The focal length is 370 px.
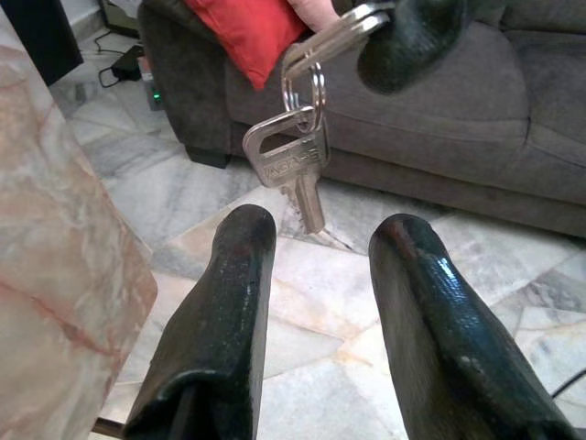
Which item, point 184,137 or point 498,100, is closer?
point 498,100

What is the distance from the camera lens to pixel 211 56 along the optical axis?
2.655 ft

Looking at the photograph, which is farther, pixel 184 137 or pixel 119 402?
pixel 184 137

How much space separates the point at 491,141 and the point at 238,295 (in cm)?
89.1

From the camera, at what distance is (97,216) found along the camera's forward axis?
43.5 cm

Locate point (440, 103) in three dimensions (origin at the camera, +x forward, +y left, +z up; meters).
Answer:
(0.799, -0.326, 0.265)

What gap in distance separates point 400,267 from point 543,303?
1.020m

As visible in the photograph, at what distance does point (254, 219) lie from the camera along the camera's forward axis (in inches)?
3.81

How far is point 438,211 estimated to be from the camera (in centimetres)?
105.5

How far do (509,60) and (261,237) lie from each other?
3.181ft

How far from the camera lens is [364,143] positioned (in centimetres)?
86.8

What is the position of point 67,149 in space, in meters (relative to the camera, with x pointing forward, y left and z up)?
(0.373, 0.229, 0.076)

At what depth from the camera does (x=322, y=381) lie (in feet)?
2.514

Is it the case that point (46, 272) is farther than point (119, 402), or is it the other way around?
point (119, 402)

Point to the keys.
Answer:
(298,161)

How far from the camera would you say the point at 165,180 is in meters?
1.042

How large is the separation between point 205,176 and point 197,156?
64mm

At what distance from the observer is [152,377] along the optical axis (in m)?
0.060
